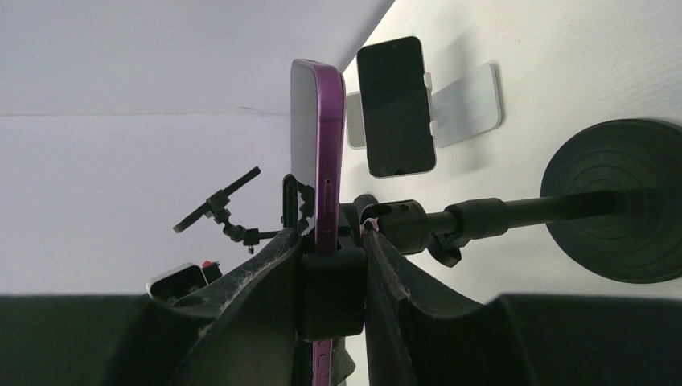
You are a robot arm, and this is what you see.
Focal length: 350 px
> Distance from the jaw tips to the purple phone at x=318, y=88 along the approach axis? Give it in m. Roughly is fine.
0.01 m.
